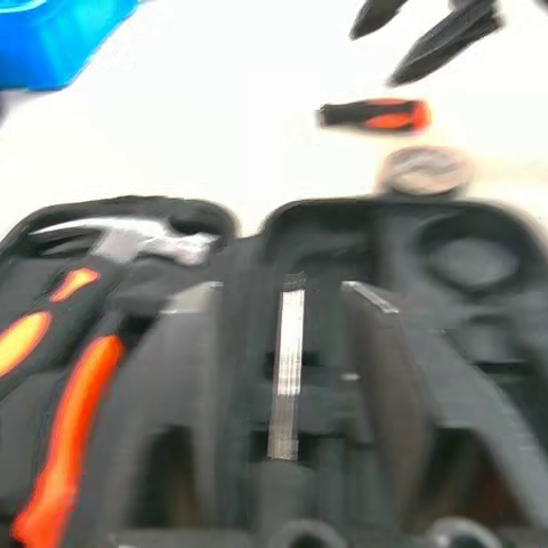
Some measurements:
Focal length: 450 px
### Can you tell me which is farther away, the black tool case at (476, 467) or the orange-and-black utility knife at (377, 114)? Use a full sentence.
Given the black tool case at (476, 467) and the orange-and-black utility knife at (377, 114), the farther one from the lens is the orange-and-black utility knife.

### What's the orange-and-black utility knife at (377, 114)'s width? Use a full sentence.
The width across the orange-and-black utility knife at (377, 114) works out to 2 centimetres.

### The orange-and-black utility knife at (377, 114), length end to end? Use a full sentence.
The physical length of the orange-and-black utility knife at (377, 114) comes to roughly 8 centimetres.

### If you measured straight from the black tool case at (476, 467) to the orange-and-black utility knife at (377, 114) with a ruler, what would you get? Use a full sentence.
The black tool case at (476, 467) and the orange-and-black utility knife at (377, 114) are 31 centimetres apart.

